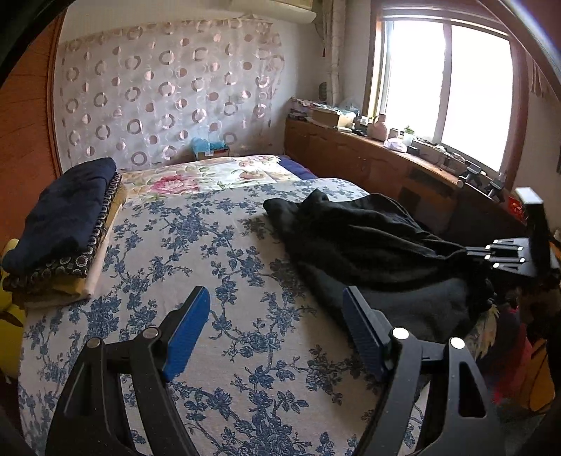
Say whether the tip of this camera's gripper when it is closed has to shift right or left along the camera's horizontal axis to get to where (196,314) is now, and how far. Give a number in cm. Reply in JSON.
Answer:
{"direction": "left", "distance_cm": 3.7}

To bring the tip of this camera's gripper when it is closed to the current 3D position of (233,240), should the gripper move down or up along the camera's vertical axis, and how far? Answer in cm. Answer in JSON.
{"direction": "up", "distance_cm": 3.2}

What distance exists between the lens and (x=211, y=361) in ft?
0.499

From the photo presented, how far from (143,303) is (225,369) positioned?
10.8 centimetres

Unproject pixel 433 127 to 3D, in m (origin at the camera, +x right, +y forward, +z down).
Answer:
(1.271, 1.238, -0.885)

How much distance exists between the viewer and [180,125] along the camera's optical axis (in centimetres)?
159.4

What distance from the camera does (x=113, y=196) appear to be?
0.277m

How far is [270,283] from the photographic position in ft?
0.757

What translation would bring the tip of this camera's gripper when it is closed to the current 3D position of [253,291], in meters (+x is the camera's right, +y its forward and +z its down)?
(-0.022, 0.089, 0.020)

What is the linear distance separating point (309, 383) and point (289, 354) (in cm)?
3.1

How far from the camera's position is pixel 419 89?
1.200m

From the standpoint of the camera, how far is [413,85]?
123.0cm

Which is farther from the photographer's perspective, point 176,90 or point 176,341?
point 176,90

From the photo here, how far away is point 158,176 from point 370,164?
139.3cm

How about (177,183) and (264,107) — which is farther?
(264,107)

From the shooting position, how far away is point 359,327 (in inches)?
3.30

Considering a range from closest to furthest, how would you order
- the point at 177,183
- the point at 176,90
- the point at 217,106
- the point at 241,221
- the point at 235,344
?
the point at 235,344, the point at 241,221, the point at 177,183, the point at 176,90, the point at 217,106

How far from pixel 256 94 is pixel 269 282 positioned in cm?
206.1

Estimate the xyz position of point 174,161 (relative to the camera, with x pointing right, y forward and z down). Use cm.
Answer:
(-92.1, 174.8, -69.9)

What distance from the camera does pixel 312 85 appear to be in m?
1.909

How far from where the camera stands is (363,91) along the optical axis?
5.174ft

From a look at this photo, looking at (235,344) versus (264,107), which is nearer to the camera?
(235,344)

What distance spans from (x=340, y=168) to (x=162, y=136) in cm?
154.2

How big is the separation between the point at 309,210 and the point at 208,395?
269 millimetres

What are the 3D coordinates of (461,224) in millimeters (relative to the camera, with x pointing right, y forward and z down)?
(878, 747, -65)

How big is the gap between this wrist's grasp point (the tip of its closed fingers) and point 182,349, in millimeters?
68

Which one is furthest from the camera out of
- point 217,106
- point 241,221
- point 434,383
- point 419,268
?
point 217,106
